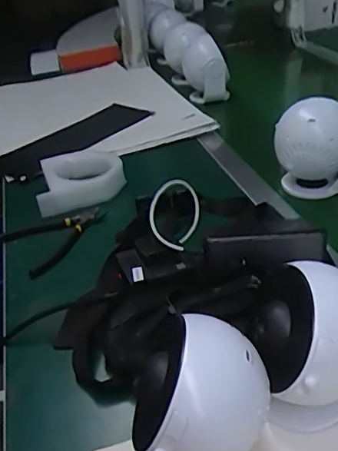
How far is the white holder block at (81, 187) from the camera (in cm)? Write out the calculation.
Edges: (35, 197), (125, 177)
Physical size ≈ 14.2 cm
Size in pixels = √((125 − 35)² + (197 − 177)²) = 92 px
Focal length ≈ 480 px
Depth = focal length × physical size / size in pixels = 480 × 14.2 / 92 = 74.1 cm
